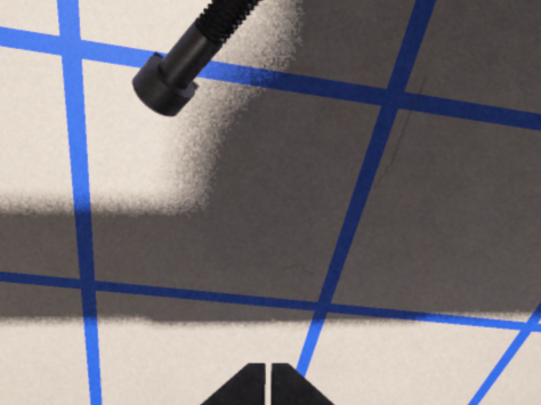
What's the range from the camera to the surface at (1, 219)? 10.3 cm
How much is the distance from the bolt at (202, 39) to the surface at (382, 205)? 5.2 cm
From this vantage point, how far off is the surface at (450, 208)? 10.4 cm
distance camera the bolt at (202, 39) 7.4 cm
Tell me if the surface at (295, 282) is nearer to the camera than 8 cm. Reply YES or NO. NO
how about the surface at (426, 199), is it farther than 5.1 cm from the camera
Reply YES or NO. YES
